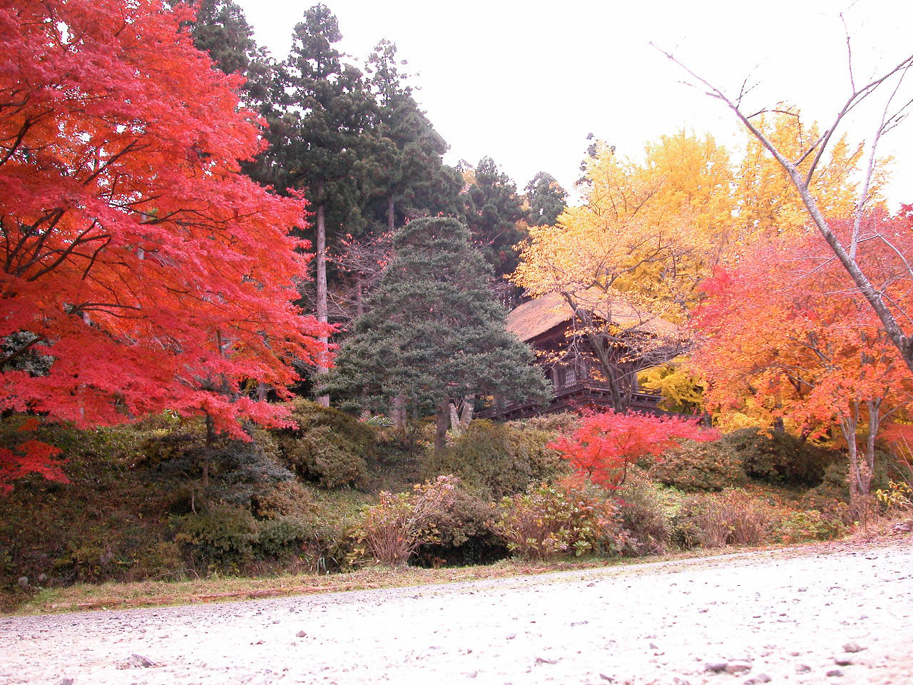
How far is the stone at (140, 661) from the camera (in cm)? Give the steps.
Endpoints: (118, 666), (158, 664)
Physical size ~ 20.6 cm
Size in pixels = sqrt((158 - 118)**2 + (666 - 664)**2) = 40 px
Focal length ~ 590 px
Distance = focal length * physical size / size in pixels = 590 * 20.6 / 40 = 303.9 cm
